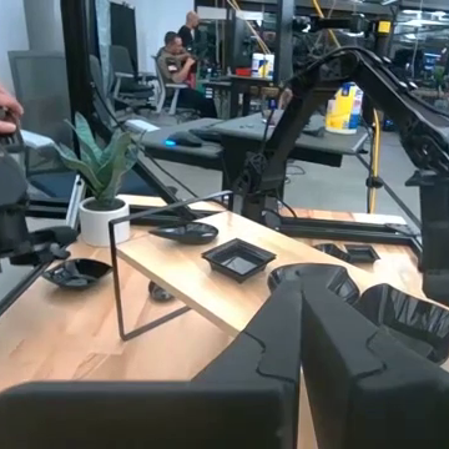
How far is the larger black dish at (424, 326) displaced sideways from the gripper fingers?
A: left: 5.3in
B: right: 5.3in
-> B
Tell me how much farther the gripper must advance to line up with the larger black dish at (424, 326).
A: 8.4in
B: 35.4in
C: 17.2in
-> A
For the hand to aim right at the larger black dish at (424, 326), up or down according to its camera?
A: up
B: down
-> B
